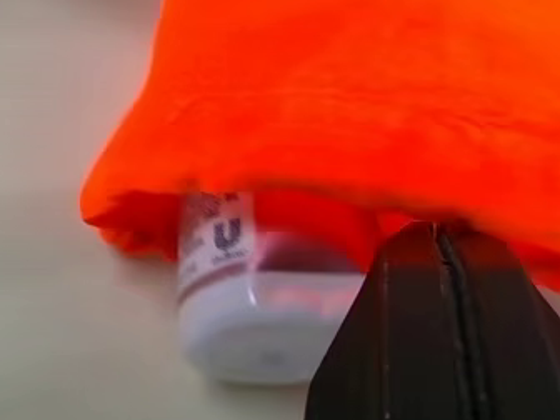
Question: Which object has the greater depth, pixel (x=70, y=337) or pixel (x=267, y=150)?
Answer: Farther: pixel (x=70, y=337)

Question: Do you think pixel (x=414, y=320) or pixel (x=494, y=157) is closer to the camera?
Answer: The nearer one is pixel (x=414, y=320).

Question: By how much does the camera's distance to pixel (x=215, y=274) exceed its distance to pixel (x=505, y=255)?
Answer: 2.9 cm farther.

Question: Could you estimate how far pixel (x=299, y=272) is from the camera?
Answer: It's about 10.2 cm away.

